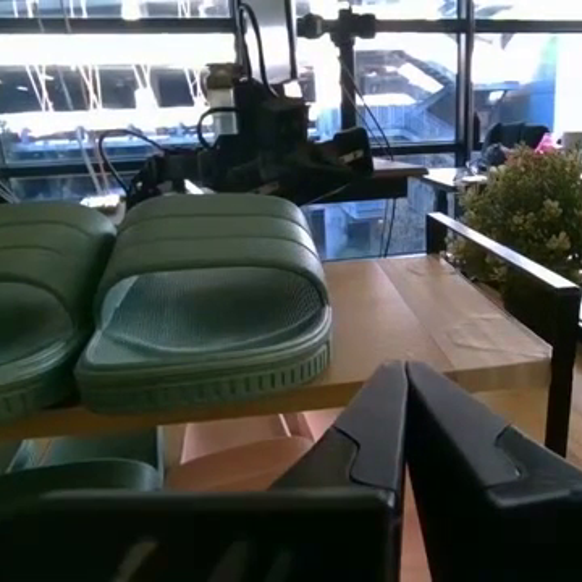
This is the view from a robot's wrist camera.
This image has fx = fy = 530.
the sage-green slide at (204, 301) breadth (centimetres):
9.9
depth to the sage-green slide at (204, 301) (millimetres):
266
